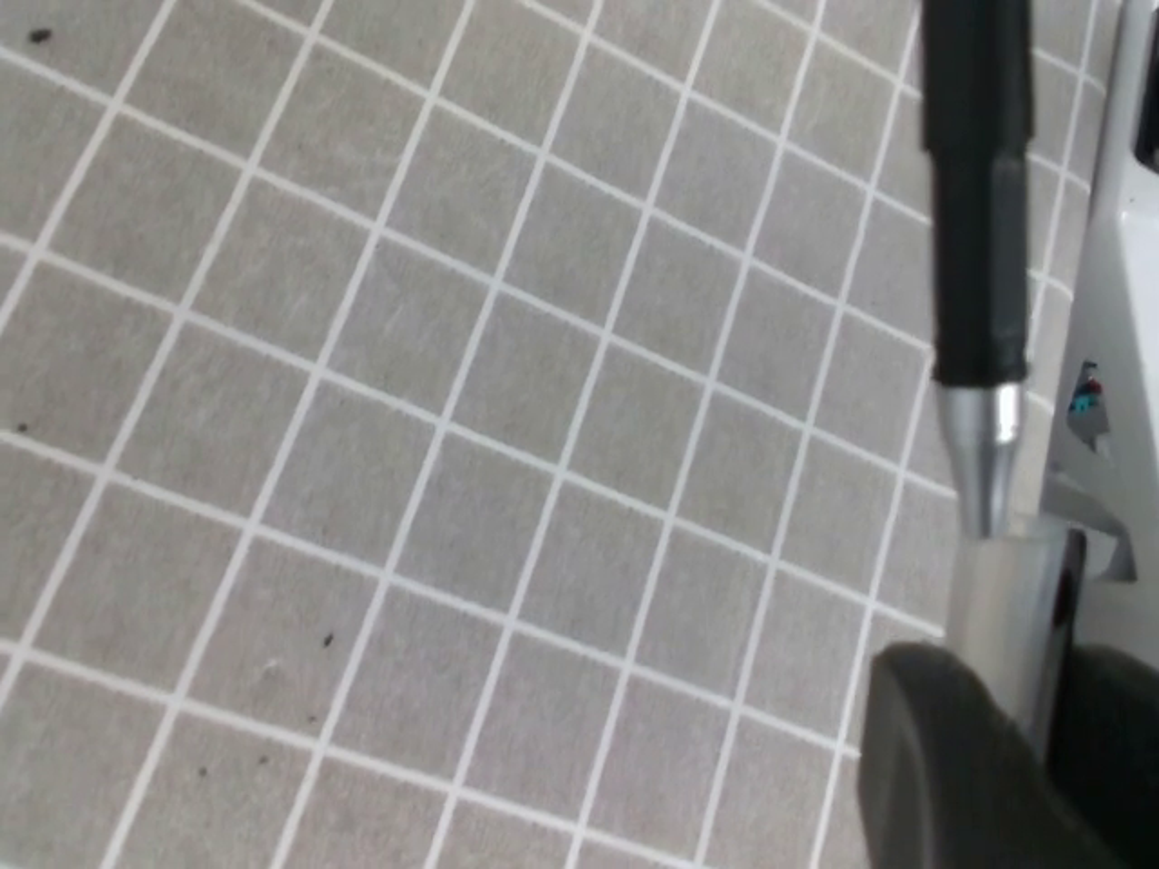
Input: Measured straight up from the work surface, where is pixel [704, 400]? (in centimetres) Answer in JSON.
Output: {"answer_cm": 0.0}
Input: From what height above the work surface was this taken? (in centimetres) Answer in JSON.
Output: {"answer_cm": 30.6}
